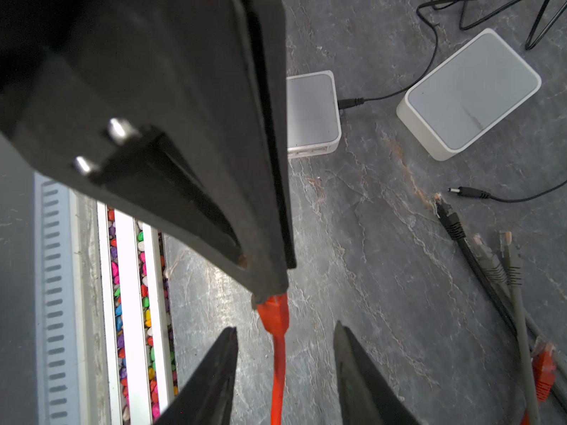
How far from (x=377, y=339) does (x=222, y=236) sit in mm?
197

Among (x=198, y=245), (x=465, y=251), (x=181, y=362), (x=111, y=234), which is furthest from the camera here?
(x=111, y=234)

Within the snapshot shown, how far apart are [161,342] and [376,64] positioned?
0.340 m

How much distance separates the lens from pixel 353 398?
0.074 meters

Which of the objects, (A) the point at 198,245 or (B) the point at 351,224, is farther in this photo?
(B) the point at 351,224

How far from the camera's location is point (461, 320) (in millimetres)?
212

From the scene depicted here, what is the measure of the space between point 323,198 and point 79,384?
0.291m

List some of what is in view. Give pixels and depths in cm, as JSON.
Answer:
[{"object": "white switch", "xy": [312, 110], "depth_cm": 22.1}]

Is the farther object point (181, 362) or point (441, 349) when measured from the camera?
point (181, 362)

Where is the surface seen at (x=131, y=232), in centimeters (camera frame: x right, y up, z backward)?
(-15.9, -1.9, -25.2)

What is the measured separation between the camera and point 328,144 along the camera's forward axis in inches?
8.53

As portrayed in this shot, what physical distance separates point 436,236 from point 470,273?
41mm

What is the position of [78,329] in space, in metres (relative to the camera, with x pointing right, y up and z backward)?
(-0.205, -0.109, -0.244)

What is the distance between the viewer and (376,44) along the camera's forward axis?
0.803 ft

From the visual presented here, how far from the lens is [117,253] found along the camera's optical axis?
253 mm

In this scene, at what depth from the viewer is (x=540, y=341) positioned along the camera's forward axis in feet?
0.645

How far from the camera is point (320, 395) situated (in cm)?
21.6

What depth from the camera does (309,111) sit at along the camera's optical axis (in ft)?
0.724
